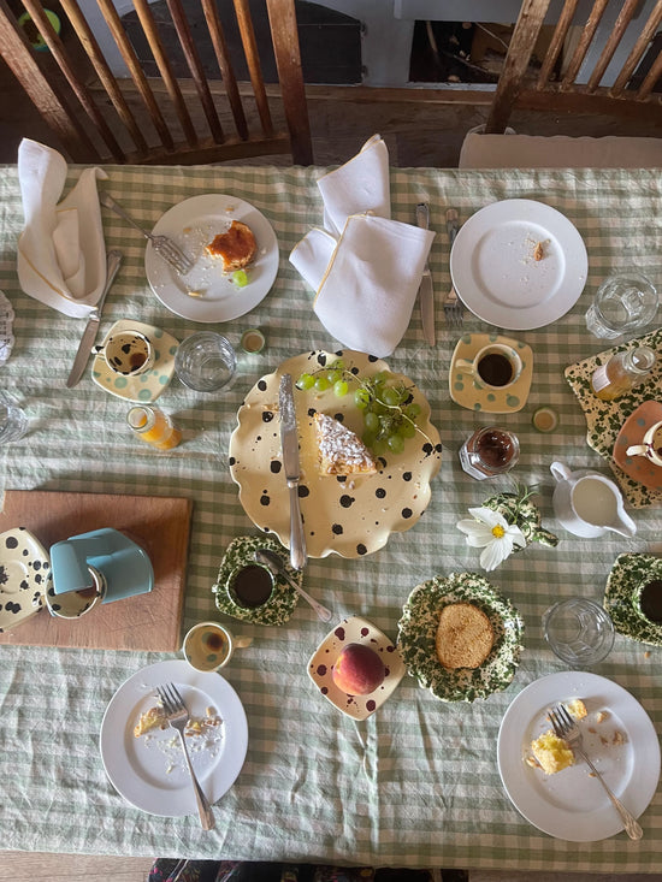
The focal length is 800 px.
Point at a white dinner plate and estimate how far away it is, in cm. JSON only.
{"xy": [160, 750], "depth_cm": 102.7}
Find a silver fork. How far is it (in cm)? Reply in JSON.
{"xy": [181, 724], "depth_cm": 101.8}
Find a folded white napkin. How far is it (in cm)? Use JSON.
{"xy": [362, 258], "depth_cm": 107.5}
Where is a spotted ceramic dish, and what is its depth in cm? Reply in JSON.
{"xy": [329, 495], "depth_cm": 103.7}
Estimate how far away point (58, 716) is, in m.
1.044
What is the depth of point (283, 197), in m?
1.130
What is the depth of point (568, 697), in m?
1.022
